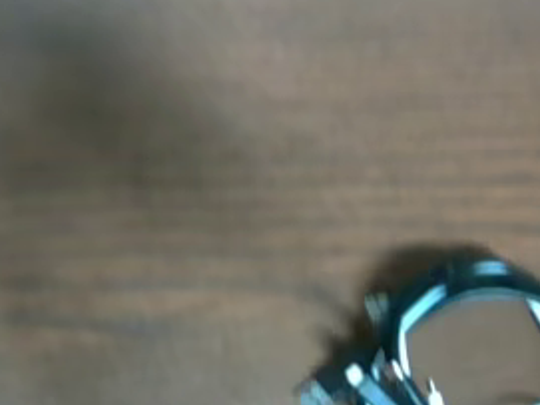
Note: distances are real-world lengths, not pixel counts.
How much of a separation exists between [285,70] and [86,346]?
0.170 meters

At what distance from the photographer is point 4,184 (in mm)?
294

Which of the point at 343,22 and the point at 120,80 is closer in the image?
the point at 120,80

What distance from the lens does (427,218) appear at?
335 millimetres

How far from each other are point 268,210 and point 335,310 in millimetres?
58

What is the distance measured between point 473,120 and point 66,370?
0.808ft

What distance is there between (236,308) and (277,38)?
145mm

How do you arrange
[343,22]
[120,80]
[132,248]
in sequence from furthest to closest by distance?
1. [343,22]
2. [120,80]
3. [132,248]

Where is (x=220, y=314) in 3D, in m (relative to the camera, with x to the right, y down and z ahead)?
(-0.023, 0.052, 0.296)

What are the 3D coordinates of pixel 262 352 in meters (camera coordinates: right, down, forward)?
(-0.004, 0.069, 0.295)

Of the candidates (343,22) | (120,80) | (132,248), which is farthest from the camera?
(343,22)

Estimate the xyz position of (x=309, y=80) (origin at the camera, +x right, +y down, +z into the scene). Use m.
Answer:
(0.021, -0.063, 0.345)

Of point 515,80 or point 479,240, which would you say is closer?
point 479,240

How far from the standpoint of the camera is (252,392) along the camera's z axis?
289 mm

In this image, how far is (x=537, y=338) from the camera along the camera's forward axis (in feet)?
1.076

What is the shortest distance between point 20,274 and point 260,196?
11.6 centimetres

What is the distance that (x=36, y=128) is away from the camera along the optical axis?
1.000 ft

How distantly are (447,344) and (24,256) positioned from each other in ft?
0.669

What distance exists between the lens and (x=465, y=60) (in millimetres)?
371

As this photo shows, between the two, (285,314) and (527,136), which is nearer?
(285,314)

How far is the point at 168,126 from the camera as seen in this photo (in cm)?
31.9

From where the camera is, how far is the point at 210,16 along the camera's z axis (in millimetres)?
344

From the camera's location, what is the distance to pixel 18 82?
0.310 metres
